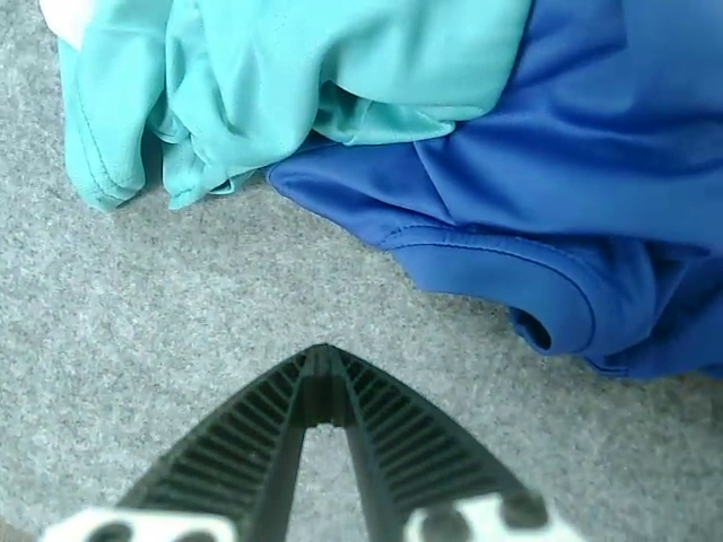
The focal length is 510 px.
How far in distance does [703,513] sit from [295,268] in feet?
0.613

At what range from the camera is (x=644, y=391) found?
7.74 inches

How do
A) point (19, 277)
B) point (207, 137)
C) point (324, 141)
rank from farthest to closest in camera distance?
point (19, 277)
point (324, 141)
point (207, 137)

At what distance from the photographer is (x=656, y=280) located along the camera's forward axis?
0.165 metres

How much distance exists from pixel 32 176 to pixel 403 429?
9.35 inches

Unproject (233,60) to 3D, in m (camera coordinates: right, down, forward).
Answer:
(-0.042, -0.071, 0.171)

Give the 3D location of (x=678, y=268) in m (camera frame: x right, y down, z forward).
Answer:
(0.103, -0.001, 0.165)

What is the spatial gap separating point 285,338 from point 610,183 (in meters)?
0.141

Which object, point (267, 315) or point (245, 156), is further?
point (267, 315)

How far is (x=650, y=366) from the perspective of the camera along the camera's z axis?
0.588ft

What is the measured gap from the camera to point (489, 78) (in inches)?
6.28

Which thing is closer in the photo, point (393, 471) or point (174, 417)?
point (393, 471)

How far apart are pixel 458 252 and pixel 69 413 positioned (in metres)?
0.199

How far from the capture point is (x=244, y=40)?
167mm

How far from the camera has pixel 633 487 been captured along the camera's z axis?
0.645ft

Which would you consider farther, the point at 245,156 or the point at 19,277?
the point at 19,277

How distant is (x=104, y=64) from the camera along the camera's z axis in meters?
0.191

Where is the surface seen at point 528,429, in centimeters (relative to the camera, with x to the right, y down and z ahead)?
(6.7, 6.3, 20.4)

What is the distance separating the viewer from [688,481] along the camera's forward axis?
194mm

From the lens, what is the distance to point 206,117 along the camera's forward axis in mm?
179

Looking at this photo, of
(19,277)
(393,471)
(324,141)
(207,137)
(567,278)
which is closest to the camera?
(393,471)

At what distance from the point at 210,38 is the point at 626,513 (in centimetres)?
23.2

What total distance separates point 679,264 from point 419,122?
3.96 inches
